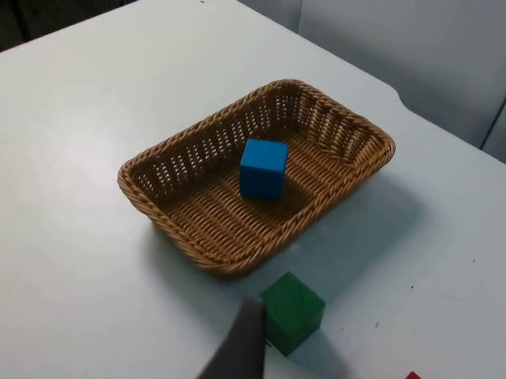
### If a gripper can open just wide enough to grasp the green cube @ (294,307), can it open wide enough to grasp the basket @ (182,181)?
no

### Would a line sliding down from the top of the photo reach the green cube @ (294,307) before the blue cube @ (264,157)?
no

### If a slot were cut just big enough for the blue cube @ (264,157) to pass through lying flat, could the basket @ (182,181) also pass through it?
no

